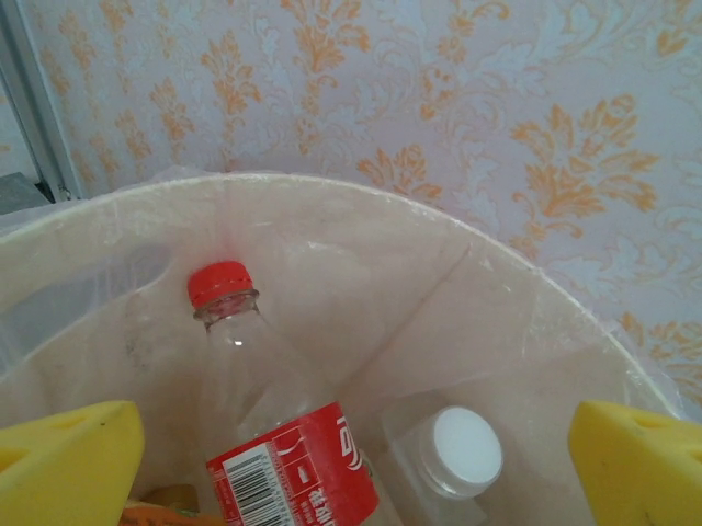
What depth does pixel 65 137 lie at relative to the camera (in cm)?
53.2

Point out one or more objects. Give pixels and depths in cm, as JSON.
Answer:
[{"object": "bin", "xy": [329, 197], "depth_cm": 20.2}, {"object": "red-capped bottle", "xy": [287, 460], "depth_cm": 16.3}]

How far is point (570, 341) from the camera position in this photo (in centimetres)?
18.0

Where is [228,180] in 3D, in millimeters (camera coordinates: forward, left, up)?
(182, 54, 34)

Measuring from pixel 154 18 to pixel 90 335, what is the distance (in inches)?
9.39

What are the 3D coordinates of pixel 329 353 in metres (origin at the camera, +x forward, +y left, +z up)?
(0.271, 0.016, -0.059)

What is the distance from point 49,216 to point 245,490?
12.1cm

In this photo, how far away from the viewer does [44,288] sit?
0.498ft

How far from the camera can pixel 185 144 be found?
35.7 cm

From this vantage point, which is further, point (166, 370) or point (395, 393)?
point (395, 393)

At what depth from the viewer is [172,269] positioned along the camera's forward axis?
7.73 inches

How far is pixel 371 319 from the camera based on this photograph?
0.816 feet

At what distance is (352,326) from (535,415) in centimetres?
10.8

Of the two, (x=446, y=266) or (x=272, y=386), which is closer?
(x=272, y=386)

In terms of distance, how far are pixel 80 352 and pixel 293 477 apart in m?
0.11

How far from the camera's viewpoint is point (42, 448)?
6.9 centimetres

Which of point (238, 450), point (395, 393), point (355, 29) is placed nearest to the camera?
point (238, 450)

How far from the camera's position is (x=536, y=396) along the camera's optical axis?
19.9cm
